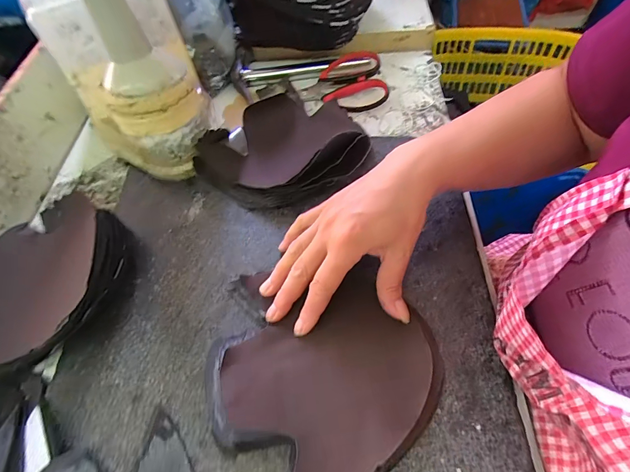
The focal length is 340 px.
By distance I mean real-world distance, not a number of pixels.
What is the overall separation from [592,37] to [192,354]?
429mm

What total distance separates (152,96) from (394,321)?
0.317 m

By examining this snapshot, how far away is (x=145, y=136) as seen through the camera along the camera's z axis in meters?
0.377

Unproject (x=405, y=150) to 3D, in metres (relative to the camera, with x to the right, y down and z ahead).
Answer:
(0.080, -0.076, 0.302)

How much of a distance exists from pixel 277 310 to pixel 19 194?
36.8 centimetres

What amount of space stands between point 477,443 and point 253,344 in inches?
7.40

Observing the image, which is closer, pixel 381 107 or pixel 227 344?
pixel 227 344

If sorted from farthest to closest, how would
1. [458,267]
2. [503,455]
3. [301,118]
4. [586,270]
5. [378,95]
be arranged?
[378,95]
[301,118]
[458,267]
[503,455]
[586,270]

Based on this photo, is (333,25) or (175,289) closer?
(175,289)

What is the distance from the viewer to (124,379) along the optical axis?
0.300 m

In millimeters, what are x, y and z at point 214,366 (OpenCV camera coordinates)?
(-81, 105, 276)

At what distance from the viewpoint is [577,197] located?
233 mm

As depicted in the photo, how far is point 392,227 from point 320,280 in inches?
2.85

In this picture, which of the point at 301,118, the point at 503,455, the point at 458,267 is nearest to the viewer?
the point at 503,455

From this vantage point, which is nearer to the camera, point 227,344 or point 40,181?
point 227,344

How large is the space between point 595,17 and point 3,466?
2.157 m

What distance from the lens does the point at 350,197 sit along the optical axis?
0.293 meters

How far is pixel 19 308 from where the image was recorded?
13.60 inches

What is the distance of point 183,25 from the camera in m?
0.504

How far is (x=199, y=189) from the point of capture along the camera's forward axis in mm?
413

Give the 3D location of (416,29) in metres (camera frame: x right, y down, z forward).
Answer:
(0.154, -0.314, 0.520)

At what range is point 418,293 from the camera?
32.3 centimetres

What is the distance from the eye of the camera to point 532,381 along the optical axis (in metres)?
0.237
